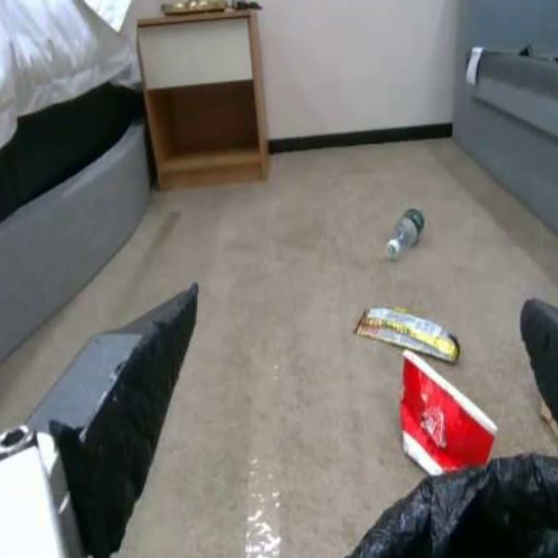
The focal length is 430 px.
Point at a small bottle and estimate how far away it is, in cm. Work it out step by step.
Location: (411, 224)
Endpoints: (392, 259), (419, 210)
Size in pixels = √((419 - 392)² + (259 - 210)²) = 56 px
True size ≈ 14.2 cm
Depth = focal length × true size / size in pixels = 430 × 14.2 / 56 = 109.0 cm
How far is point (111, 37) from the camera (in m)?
1.19
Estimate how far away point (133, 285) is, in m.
1.04
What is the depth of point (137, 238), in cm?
126.6
